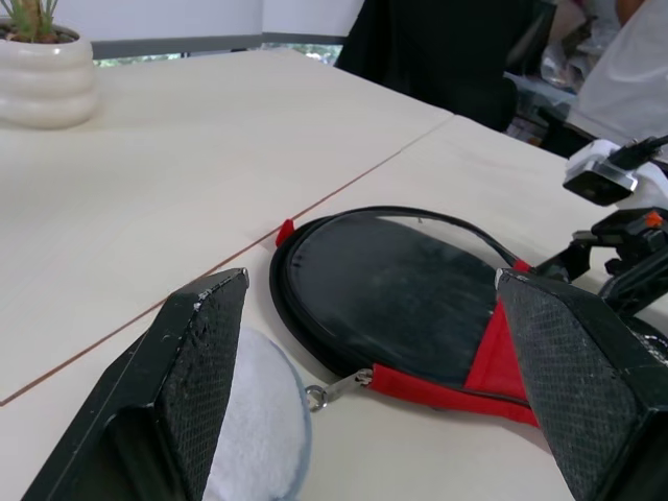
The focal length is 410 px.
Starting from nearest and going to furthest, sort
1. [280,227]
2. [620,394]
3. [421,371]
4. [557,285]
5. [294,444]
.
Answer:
[620,394] < [557,285] < [294,444] < [421,371] < [280,227]

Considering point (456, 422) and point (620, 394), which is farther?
point (456, 422)

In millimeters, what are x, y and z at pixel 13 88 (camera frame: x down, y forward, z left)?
(-140, 343, 273)

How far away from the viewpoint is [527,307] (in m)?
0.09

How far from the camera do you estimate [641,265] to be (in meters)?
0.25

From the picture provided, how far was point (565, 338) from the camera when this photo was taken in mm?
74

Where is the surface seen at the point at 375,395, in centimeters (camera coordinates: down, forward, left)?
(7.8, 22.7, -2.2)

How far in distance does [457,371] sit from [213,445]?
0.630ft

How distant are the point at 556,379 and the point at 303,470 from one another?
12.0 cm

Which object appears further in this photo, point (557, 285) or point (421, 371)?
point (421, 371)

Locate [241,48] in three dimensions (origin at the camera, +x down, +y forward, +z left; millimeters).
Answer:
(-455, 904, 208)

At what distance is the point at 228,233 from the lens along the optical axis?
308 millimetres

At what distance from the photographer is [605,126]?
2.974 feet

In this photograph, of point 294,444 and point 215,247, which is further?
point 215,247

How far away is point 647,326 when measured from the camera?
12.53 inches

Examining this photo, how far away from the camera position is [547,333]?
80 mm

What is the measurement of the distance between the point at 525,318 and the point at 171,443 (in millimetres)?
74

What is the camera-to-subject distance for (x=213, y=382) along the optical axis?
77 millimetres

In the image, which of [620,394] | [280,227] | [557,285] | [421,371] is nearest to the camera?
[620,394]

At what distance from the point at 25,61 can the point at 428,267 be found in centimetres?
36.8

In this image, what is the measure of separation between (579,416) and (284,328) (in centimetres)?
19.3

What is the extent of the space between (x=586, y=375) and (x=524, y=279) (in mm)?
28

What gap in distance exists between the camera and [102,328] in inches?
8.74
